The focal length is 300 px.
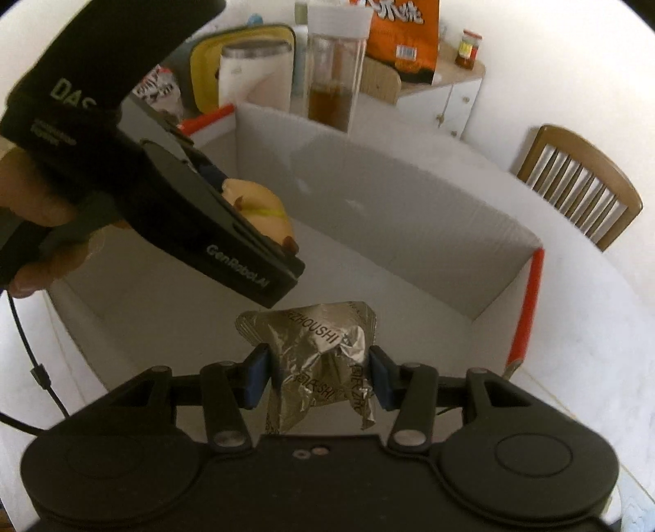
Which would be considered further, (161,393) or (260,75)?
(260,75)

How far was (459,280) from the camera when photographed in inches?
8.77

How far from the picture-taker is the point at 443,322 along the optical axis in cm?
25.3

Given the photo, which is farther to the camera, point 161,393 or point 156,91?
point 156,91

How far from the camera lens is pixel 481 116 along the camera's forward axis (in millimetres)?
804

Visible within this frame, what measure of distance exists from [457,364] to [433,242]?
0.104m

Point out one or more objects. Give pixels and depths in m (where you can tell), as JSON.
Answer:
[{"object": "orange snack bag", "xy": [405, 32], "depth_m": 0.387}, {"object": "toy", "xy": [262, 213]}, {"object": "crumpled silver foil snack bag", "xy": [319, 351], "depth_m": 0.120}]

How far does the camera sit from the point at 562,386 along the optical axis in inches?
8.76

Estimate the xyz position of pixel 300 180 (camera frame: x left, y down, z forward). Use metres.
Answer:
(0.016, -0.089, 0.252)

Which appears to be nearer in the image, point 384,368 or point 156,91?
point 384,368

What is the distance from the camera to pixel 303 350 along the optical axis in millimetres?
121

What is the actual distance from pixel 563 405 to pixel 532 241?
0.184m

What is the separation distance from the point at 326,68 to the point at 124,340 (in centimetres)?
31.9

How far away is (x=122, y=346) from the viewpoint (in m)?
0.210

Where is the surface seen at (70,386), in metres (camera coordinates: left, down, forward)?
(0.213, 0.088, 0.188)

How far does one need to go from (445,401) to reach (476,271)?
150 millimetres

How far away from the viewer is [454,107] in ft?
2.242

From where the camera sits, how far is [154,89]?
27.4cm
